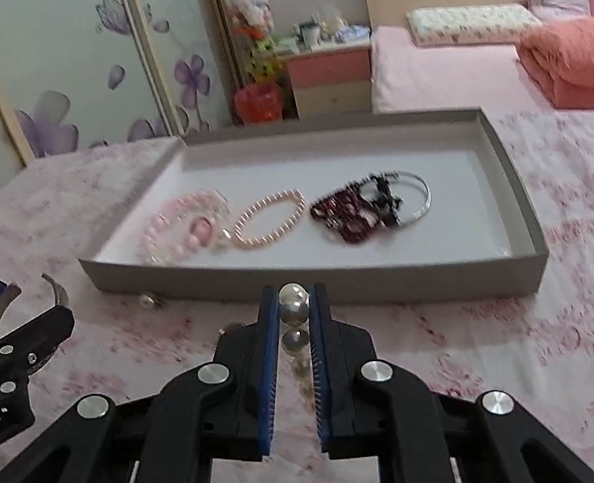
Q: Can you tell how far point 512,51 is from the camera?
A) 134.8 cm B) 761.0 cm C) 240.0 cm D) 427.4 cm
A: A
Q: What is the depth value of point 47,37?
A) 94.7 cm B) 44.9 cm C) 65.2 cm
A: A
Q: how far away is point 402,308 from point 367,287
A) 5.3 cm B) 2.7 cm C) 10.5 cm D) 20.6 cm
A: B
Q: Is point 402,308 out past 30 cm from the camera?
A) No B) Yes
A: A
